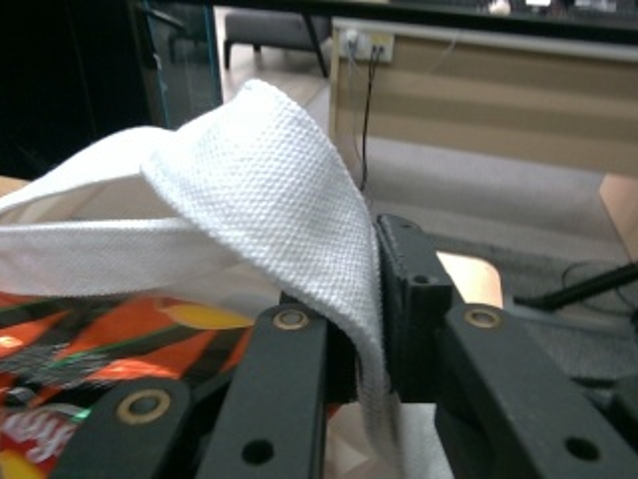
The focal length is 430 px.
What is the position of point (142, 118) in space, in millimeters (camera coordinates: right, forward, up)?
(-593, 1480, 407)

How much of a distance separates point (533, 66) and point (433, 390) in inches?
55.47

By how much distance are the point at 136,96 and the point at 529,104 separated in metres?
1.252

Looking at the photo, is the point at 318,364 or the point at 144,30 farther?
the point at 144,30

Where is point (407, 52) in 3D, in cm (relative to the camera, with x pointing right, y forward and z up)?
(27.2, 131.0, 57.0)

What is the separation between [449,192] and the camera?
1906 mm

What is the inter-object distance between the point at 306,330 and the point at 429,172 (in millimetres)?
2077

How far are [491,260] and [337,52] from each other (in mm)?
883

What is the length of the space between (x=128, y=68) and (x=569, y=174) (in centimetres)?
195.4

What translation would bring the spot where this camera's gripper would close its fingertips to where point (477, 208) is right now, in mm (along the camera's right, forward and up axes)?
(659, 1696, 137)

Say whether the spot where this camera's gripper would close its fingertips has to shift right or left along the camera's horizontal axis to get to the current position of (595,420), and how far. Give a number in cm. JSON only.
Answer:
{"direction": "right", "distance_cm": 1.9}

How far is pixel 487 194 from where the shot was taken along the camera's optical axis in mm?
1900

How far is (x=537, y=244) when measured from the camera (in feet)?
5.283

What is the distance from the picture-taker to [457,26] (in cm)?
97.9

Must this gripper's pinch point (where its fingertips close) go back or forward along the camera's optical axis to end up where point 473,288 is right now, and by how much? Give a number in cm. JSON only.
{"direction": "forward", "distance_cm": 30.9}

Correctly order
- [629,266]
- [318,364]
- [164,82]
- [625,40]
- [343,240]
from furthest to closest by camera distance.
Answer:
[164,82], [629,266], [625,40], [343,240], [318,364]

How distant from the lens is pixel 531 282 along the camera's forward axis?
1.439 m

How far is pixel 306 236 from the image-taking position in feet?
0.261

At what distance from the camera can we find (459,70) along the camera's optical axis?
129.8cm

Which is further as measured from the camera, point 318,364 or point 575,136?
point 575,136

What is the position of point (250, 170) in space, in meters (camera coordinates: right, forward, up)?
(-0.012, 0.078, 0.012)

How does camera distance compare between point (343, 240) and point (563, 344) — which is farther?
point (563, 344)

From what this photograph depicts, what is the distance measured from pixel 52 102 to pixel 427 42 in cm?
117.3

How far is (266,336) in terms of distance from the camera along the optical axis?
2.75 inches

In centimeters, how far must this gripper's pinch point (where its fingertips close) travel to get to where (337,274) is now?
3.3

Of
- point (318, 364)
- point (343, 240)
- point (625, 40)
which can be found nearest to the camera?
point (318, 364)

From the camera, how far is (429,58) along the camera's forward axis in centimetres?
130.0
